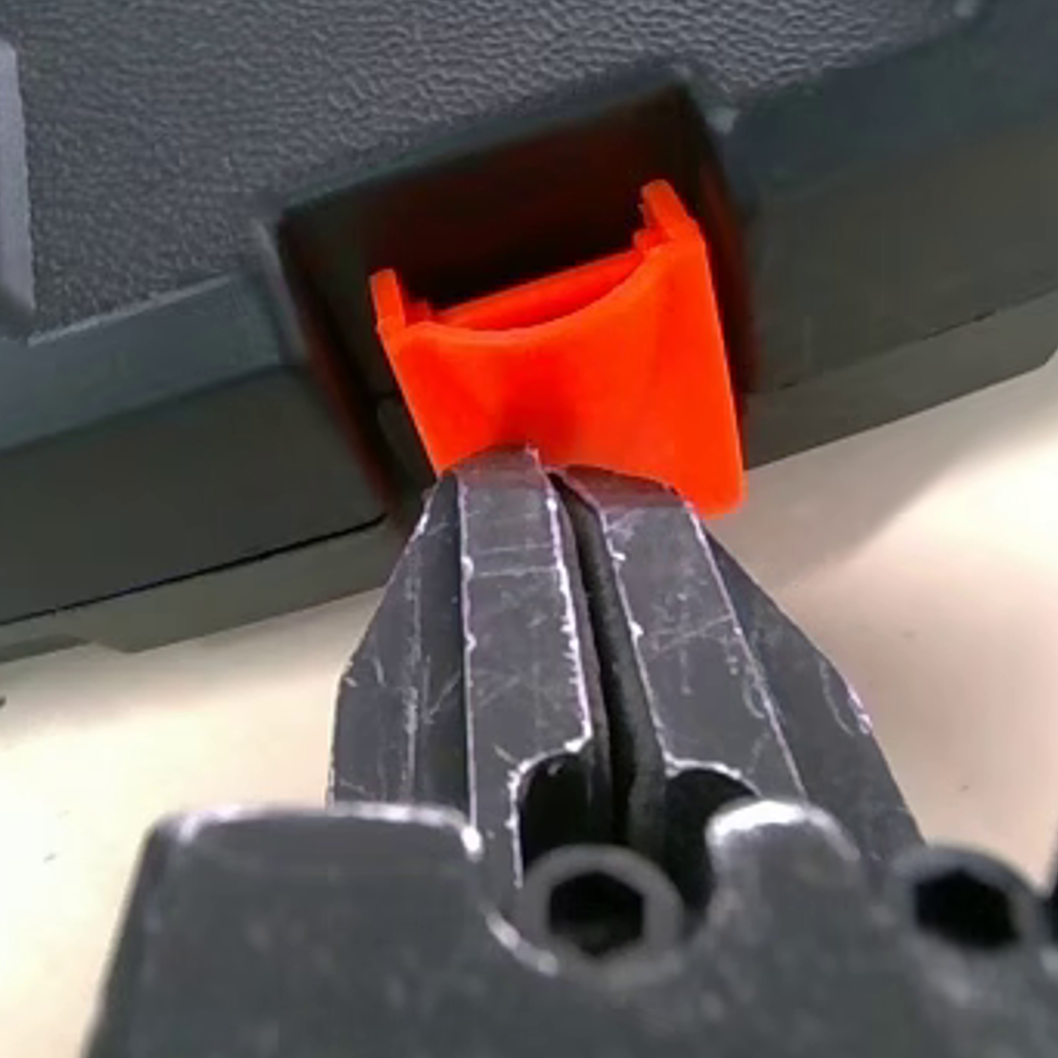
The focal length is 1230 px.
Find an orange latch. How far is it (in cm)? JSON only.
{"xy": [570, 341], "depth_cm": 9.4}
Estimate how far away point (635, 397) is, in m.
0.10
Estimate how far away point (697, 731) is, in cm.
6.4
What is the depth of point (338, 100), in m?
0.10
